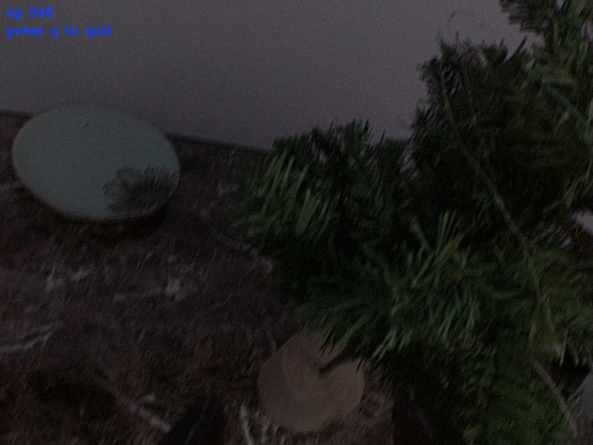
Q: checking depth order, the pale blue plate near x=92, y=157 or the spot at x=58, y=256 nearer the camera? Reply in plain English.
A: It's the spot at x=58, y=256.
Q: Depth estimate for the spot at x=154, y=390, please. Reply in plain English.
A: Somewhere near 0.259 meters.
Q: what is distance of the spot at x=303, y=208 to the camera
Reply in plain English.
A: Depth: 0.163 meters.
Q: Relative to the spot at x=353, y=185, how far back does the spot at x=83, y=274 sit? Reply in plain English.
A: Approximately 0.101 meters.
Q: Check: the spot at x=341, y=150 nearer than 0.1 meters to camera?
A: No.
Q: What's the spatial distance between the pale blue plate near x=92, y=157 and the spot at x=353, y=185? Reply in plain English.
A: Best guess: 0.324 meters.
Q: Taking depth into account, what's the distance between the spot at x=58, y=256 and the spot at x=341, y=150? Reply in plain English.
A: Around 0.264 meters, point to point.
